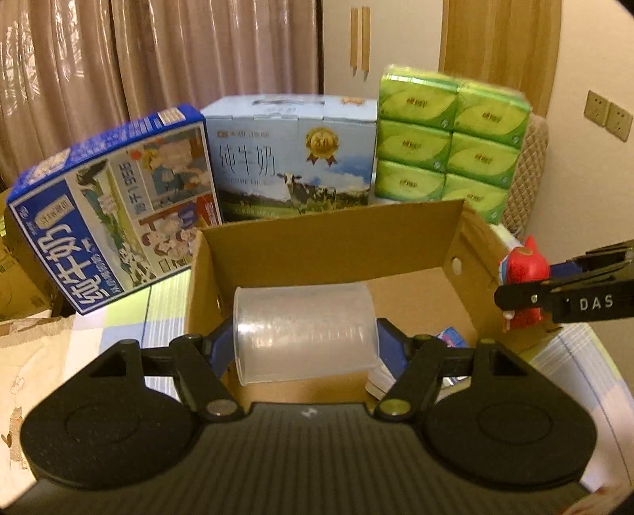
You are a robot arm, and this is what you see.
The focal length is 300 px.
**Would the translucent plastic measuring cup need a longer hook than the cow to pull it in to the camera?**
No.

**In a top-to-bottom list of what's in the photo, would the translucent plastic measuring cup be placed after the cow?**
Yes.

**Under the rule 'ignore the cow unless it is the nearer of it and the translucent plastic measuring cup to the lens', is the cow ignored?**
Yes.

